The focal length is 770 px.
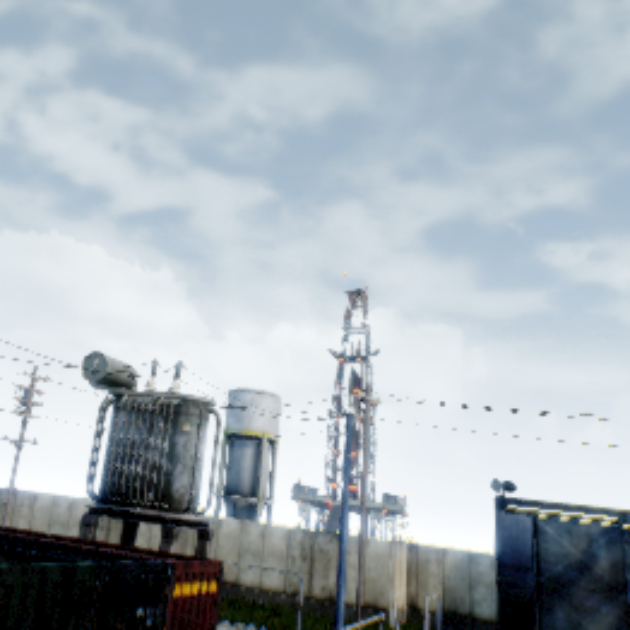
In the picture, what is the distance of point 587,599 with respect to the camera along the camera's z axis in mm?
39143

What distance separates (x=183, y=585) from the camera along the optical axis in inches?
593

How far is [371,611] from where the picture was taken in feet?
124

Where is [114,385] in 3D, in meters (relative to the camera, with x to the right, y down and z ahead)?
(-5.63, 1.89, 21.08)

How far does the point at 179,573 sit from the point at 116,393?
6.76 meters

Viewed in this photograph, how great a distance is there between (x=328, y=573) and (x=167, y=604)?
1007 inches

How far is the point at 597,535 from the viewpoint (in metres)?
39.6

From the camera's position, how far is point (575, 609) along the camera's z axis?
39.1 metres

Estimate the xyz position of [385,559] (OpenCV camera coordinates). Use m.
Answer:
(2.78, 10.79, 38.23)

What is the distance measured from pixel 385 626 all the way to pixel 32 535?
22392mm

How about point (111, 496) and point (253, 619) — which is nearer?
point (111, 496)

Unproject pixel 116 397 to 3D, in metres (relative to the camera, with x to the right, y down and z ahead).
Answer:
(-5.38, 2.14, 20.45)

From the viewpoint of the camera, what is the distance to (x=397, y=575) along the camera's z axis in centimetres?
3868

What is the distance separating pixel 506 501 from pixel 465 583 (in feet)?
14.0

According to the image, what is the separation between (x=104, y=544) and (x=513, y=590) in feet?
88.9

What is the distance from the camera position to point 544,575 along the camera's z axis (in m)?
39.8

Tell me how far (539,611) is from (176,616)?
28750 millimetres

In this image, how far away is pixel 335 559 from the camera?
3877 cm

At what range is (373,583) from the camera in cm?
3811
